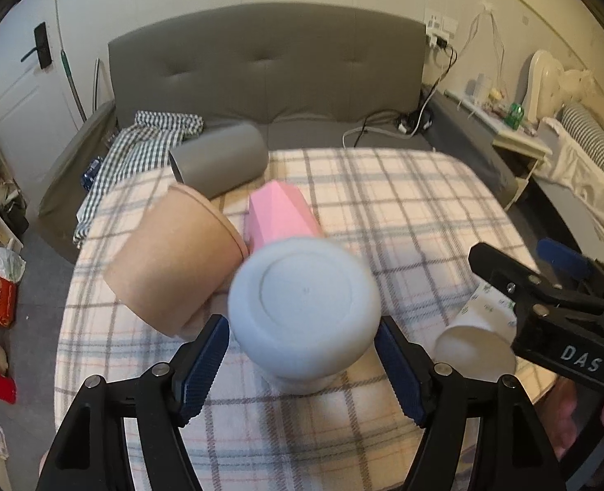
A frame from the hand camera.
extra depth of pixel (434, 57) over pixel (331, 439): 60.7 cm
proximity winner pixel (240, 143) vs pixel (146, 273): Pixel (146, 273)
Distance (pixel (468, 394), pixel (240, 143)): 27.3 cm
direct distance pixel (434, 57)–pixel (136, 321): 126.3 cm
